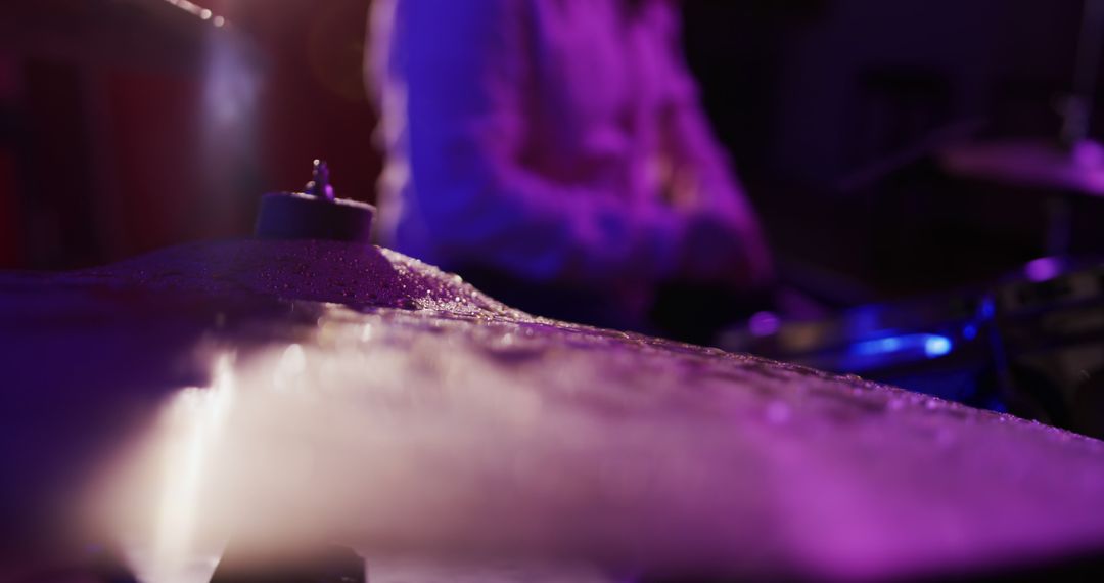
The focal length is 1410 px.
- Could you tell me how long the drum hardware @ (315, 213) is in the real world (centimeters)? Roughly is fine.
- My estimate is 4 cm.
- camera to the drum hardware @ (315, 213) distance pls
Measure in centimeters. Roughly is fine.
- Approximately 47 cm.
